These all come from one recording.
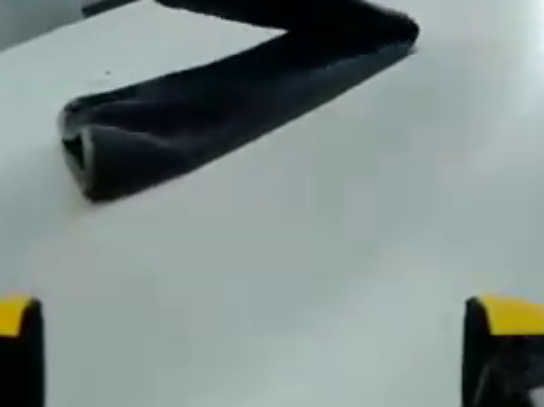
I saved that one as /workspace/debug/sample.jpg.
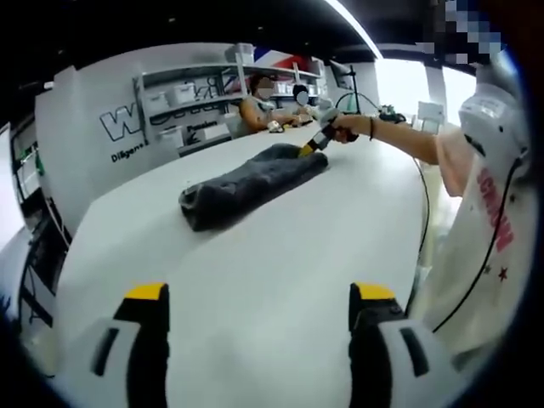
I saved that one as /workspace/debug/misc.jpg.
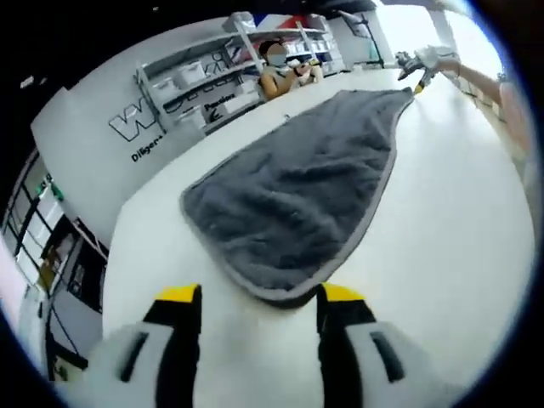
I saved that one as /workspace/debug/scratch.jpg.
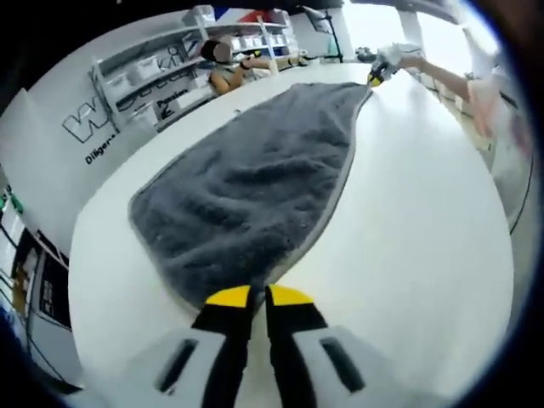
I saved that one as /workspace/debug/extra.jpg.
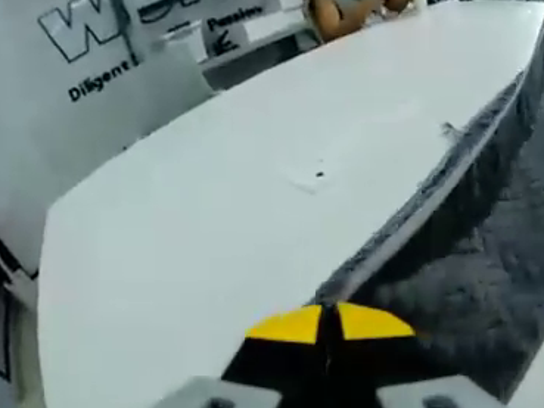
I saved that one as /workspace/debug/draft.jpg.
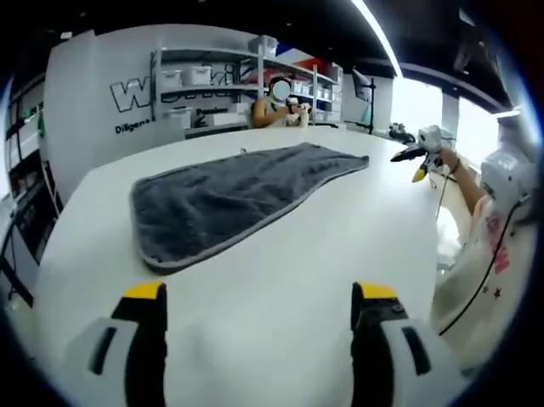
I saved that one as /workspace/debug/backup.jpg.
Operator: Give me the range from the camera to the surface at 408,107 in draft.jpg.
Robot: 474 mm
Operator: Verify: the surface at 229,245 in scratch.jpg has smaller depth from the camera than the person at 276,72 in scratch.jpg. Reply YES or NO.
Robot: YES
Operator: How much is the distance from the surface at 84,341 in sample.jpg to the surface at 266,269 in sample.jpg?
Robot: 105 mm
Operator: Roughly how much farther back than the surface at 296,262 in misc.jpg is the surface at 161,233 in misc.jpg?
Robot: 91 mm
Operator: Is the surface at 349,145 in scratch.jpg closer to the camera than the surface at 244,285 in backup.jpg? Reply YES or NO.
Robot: NO
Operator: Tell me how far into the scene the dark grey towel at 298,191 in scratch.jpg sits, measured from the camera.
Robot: 207 mm
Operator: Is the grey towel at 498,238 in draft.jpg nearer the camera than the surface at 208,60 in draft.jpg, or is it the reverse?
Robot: the grey towel at 498,238 in draft.jpg
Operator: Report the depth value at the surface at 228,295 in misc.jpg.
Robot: 173 mm
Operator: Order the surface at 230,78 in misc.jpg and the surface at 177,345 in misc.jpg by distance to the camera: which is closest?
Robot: the surface at 177,345 in misc.jpg
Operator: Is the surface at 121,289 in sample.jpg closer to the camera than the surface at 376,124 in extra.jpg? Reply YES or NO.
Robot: YES
